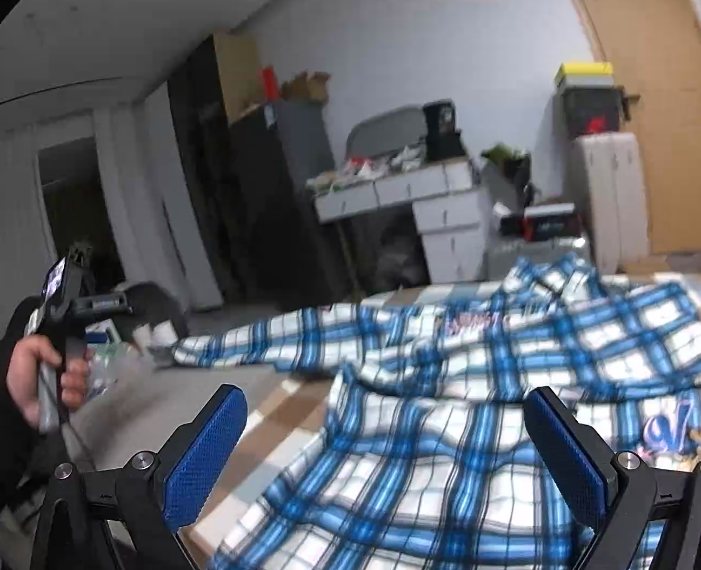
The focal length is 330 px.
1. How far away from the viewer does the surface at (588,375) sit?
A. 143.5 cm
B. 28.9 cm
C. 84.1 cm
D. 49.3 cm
B
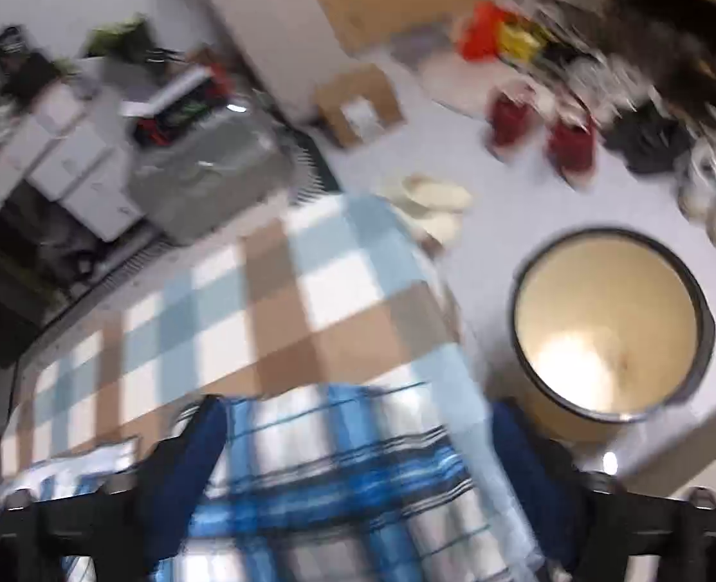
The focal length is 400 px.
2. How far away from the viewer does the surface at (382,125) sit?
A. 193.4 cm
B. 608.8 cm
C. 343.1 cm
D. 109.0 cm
D
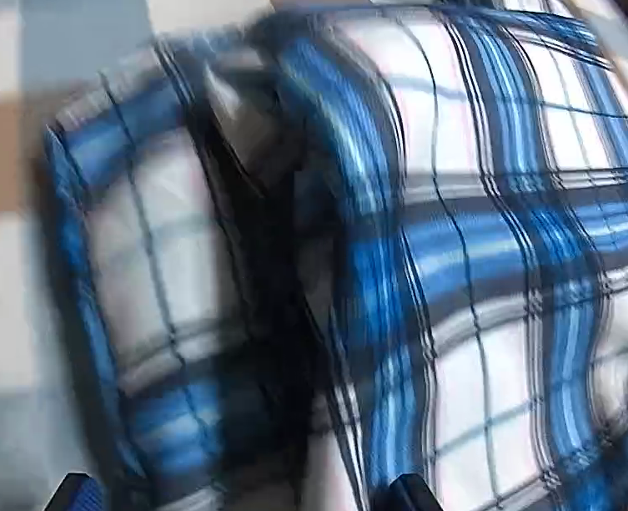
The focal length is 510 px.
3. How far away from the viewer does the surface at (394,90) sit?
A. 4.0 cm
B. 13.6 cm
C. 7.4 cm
B
